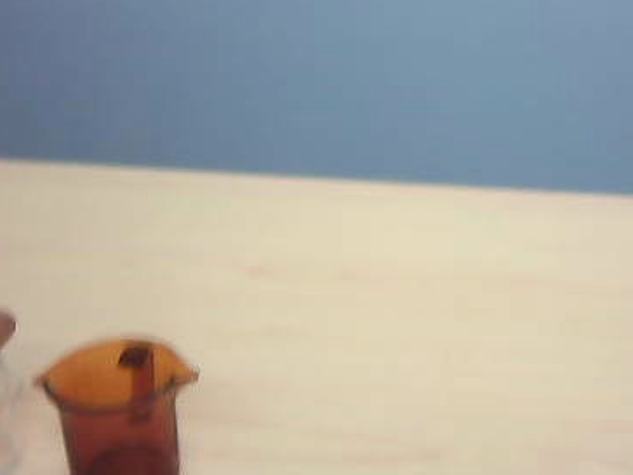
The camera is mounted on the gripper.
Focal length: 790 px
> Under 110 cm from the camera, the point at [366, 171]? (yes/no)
No.
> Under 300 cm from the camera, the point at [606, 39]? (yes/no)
Yes.
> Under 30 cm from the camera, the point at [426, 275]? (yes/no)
No.
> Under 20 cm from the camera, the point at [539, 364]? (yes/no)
No.
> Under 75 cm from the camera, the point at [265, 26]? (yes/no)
No.
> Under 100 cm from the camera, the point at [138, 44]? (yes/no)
No.
